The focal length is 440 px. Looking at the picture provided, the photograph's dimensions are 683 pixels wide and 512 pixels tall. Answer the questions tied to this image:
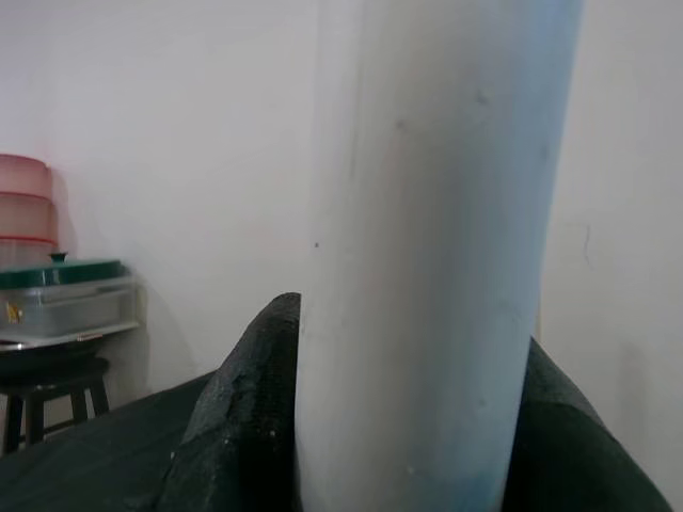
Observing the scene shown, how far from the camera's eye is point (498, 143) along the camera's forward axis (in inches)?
2.16

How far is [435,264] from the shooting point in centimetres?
6.1

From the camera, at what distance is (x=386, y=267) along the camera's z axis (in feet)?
0.200

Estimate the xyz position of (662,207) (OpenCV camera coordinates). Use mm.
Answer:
(529, -76, 742)

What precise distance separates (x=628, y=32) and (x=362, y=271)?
3.026 feet

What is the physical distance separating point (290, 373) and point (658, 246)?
0.863 meters

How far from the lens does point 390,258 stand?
0.061 meters

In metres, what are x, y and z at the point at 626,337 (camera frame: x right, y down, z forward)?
(0.484, 0.150, 0.764)

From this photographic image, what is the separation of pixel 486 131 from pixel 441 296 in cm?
2.3

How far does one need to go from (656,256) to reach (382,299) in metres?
0.857

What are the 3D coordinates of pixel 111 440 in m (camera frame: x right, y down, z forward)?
(-0.444, 0.349, 0.801)

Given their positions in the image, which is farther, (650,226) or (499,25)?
(650,226)

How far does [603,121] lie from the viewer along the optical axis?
30.43 inches

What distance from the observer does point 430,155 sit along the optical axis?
5.6 cm

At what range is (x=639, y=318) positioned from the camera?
756 mm

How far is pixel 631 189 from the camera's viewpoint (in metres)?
0.759

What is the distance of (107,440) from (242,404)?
919mm

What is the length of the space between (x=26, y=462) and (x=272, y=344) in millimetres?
948

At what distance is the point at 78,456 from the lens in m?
0.764

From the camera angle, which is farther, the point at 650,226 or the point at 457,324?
the point at 650,226

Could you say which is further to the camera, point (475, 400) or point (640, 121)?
point (640, 121)
